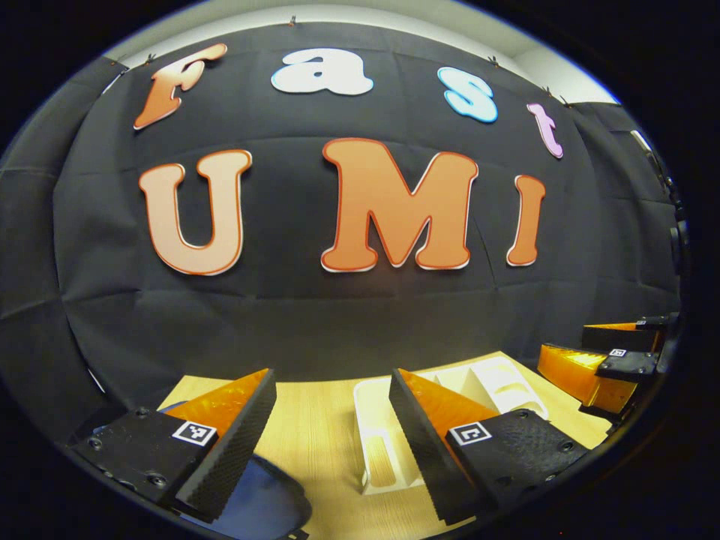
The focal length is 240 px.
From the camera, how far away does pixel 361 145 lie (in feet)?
1.349

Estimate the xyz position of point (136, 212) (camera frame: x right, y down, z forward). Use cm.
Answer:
(-49.7, -15.9, 35.3)

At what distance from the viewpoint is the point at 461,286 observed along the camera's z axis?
0.588 meters

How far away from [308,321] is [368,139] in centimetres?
47.0

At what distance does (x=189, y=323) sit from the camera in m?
0.478

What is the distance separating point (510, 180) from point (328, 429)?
0.821 metres

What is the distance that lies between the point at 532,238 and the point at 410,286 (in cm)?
40.0

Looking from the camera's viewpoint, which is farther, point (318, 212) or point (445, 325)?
point (445, 325)

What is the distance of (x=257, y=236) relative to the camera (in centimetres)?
43.9

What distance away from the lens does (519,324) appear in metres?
0.665

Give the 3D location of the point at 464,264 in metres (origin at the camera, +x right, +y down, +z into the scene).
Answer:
(0.259, -0.017, 0.553)

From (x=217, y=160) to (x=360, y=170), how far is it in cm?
28.2

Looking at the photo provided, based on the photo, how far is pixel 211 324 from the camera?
0.494m

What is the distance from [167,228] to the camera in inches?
15.08

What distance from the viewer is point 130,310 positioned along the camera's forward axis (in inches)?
15.76

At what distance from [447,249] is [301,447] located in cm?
59.2

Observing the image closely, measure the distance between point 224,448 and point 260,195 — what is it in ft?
1.486

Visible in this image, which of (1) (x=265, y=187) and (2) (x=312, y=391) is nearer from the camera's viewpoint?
(1) (x=265, y=187)

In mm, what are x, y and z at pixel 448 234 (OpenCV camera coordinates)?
(204, -92, 516)

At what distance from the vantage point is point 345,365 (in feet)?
2.010
